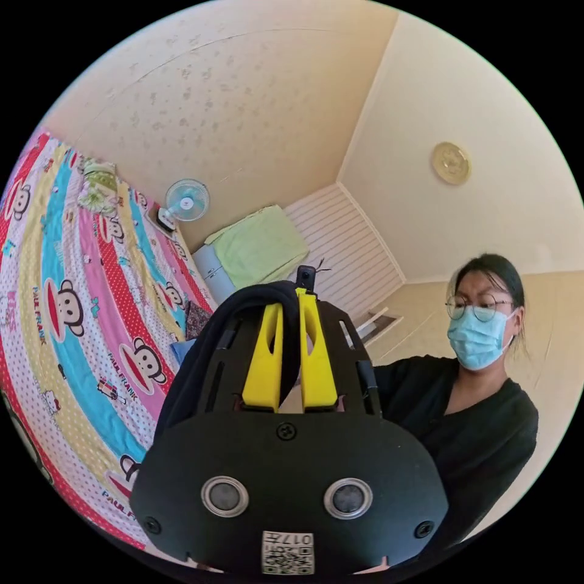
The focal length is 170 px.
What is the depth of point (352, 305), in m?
2.791
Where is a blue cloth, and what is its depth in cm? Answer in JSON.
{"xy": [179, 350], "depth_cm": 71.3}
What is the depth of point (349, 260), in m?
2.729
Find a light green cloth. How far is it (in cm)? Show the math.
Location: (264, 246)
Opposite edges: (224, 269), (296, 230)
Span in the image = sqrt((296 - 224)^2 + (269 - 230)^2) = 82 px
Real span: about 120.2 cm
Distance from the camera = focal length * real span / span in the image = 170 * 120.2 / 82 = 249.2 cm
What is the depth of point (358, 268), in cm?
274.4
